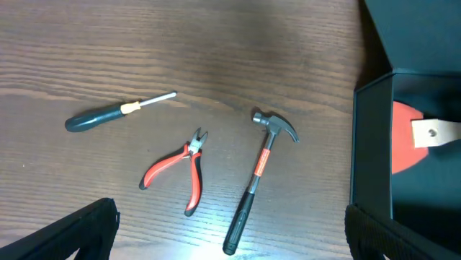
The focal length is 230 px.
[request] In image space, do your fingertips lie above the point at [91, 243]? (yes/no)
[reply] Yes.
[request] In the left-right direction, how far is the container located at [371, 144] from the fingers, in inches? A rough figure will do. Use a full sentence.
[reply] Laterally, the container located at [371, 144] lies away from the gripper tips by 6 inches right.
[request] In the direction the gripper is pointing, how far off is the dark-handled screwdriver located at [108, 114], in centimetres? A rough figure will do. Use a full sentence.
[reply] Looking down the gripper's axis, the fingertips are behind the dark-handled screwdriver located at [108, 114] by 21 centimetres.
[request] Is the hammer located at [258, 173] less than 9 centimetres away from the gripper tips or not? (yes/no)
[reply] No.
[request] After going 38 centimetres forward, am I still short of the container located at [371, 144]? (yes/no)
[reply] No.
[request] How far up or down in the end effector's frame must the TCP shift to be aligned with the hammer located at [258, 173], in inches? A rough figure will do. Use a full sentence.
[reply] The up/down offset of the hammer located at [258, 173] from the tool axis, in the gripper's own frame, is 4 inches down.
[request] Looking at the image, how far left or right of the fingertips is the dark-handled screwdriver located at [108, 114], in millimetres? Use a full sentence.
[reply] Relative to the jaws, the side-to-side position of the dark-handled screwdriver located at [108, 114] is 163 millimetres left.
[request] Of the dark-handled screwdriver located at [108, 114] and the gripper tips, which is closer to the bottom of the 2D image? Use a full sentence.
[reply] The gripper tips are closer to the bottom edge than the dark-handled screwdriver located at [108, 114].
